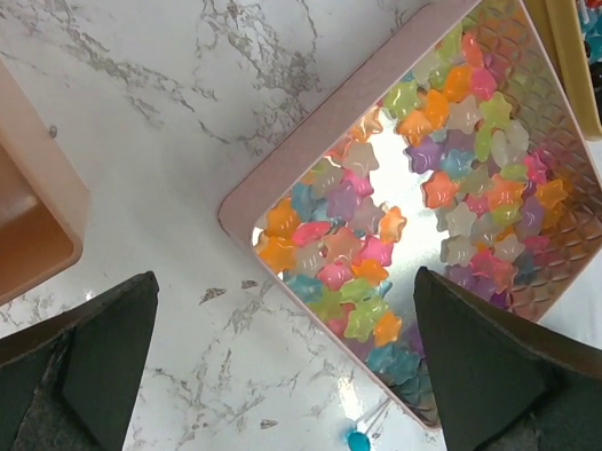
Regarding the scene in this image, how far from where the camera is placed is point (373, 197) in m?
0.250

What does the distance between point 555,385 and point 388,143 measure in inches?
7.44

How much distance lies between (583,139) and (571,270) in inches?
3.16

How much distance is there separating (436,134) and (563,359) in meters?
0.194

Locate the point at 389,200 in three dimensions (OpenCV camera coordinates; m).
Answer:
(0.050, -0.014, 0.256)

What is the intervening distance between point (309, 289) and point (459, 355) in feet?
0.439

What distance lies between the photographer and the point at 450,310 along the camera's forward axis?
117 mm

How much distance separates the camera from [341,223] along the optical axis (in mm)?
240

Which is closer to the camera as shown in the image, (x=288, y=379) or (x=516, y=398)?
(x=516, y=398)

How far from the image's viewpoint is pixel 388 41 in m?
0.238

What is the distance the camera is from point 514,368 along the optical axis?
8.5cm

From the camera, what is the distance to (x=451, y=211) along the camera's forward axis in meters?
0.272

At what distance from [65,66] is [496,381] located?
19.3 centimetres

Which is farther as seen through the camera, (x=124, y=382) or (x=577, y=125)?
(x=577, y=125)

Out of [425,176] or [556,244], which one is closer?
[425,176]

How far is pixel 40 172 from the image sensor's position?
0.122 meters

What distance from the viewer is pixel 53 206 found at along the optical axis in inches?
4.49

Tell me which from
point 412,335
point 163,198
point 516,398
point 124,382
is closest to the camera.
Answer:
point 516,398

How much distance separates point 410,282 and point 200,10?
0.188 m

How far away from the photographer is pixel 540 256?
292 mm

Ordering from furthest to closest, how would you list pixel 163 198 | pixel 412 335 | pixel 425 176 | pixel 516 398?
1. pixel 412 335
2. pixel 425 176
3. pixel 163 198
4. pixel 516 398

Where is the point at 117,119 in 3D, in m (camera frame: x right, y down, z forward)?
(-0.082, -0.047, 0.197)

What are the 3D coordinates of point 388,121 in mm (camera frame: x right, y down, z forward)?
(47, -56, 243)
